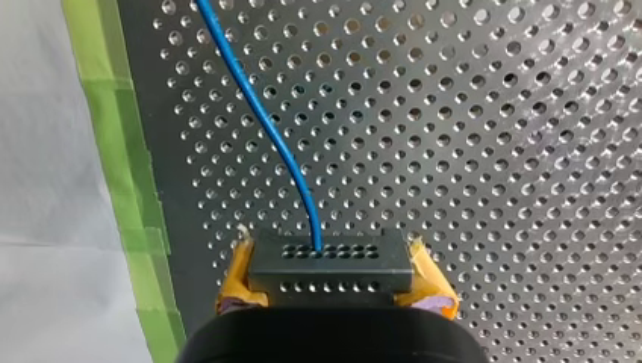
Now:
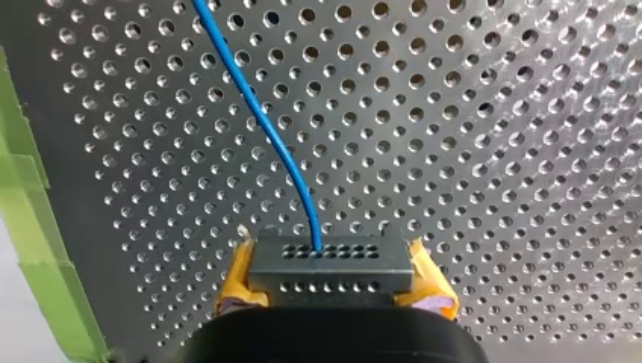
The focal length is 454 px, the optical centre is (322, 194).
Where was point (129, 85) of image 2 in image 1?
[243, 183]
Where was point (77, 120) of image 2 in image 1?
[200, 205]
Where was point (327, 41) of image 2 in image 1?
[400, 159]
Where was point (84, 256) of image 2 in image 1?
[189, 305]
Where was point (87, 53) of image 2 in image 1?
[214, 160]
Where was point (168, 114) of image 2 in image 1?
[270, 204]
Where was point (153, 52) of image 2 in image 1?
[265, 161]
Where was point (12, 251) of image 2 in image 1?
[131, 299]
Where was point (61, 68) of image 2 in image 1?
[193, 170]
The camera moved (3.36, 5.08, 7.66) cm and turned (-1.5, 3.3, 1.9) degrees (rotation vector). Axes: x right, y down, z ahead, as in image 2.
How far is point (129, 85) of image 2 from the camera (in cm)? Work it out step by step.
In image 1: (243, 183)
Lens distortion: small
Without the rotation = (243, 183) rotated by (1.5, -3.3, -1.9) degrees = (215, 174)
Shift in y = 174 - 85 = 89 px
Pixels from centre = 174 - 194 = -20 px
Depth = (focal length * move down - pixels from centre * move ahead) / shift = (454 * 5.08 - (-20) * 7.66) / 89 = (2306.32 - (-153.2)) / 89 = 2459.52 / 89 = 27.6 cm
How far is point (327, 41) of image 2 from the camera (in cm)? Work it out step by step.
In image 1: (400, 159)
Lens distortion: small
Without the rotation = (400, 159) rotated by (1.5, -3.3, -1.9) degrees = (372, 145)
Shift in y = 145 - 41 = 104 px
Pixels from centre = 145 - 194 = -49 px
Depth = (focal length * move down - pixels from centre * move ahead) / shift = (454 * 5.08 - (-49) * 7.66) / 104 = (2306.32 - (-375.34)) / 104 = 2681.66 / 104 = 25.8 cm
